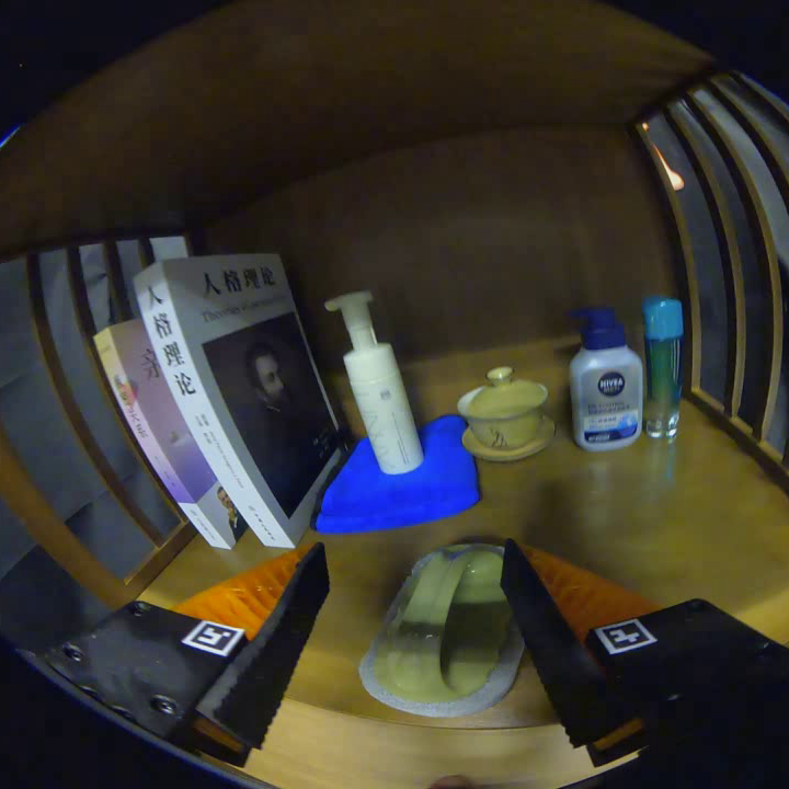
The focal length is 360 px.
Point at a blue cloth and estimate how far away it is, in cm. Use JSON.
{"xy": [376, 500], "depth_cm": 27.4}
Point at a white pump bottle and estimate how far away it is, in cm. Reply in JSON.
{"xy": [376, 381], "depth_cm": 28.6}
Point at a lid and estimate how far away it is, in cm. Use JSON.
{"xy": [601, 330], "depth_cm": 24.7}
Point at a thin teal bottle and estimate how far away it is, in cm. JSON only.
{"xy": [663, 321], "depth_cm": 22.9}
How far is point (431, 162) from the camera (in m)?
0.282
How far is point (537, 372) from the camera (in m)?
0.364
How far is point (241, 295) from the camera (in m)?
0.254
